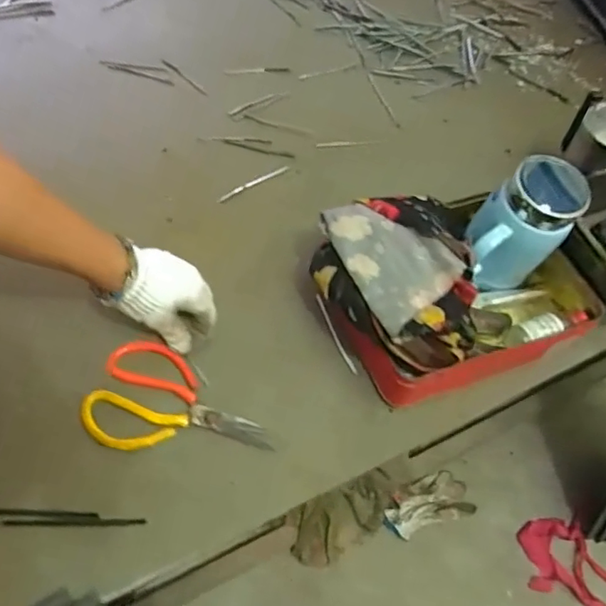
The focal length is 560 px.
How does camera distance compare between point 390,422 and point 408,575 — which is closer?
point 390,422

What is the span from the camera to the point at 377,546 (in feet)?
3.361

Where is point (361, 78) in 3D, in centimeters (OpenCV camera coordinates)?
(8.8, -34.0, 87.6)

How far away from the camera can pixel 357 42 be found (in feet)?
3.042

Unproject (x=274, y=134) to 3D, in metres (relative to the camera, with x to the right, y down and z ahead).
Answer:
(-0.040, -0.228, 0.773)

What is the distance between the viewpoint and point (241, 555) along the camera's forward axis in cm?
97.6

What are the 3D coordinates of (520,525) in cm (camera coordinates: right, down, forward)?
(41.3, 42.5, 105.6)

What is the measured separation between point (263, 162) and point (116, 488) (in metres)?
0.450

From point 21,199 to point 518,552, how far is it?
1.037 m

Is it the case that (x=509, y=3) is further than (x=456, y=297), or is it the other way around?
(x=509, y=3)

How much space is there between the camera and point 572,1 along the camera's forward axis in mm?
1022

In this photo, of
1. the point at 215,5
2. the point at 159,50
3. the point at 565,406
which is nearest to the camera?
the point at 159,50

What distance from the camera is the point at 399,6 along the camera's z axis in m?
0.990

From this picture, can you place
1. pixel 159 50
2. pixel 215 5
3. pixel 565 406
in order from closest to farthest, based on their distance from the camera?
pixel 159 50 < pixel 215 5 < pixel 565 406

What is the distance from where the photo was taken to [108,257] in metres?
0.463

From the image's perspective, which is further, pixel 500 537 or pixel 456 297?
pixel 500 537

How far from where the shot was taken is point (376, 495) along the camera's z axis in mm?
1008

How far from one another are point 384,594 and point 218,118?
83.0 centimetres

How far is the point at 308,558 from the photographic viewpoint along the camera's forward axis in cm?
96.4

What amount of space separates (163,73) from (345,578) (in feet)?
2.915

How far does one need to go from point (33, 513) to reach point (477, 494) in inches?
33.47

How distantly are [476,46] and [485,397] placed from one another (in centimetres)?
61.0

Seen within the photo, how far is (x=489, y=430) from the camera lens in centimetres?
111.6
